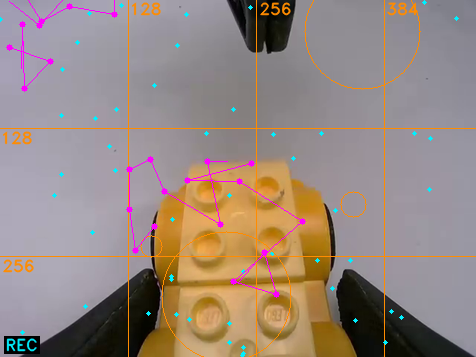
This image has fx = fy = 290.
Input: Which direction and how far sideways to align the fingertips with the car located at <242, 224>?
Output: Left 1 mm.
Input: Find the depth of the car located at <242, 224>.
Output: 83 mm.
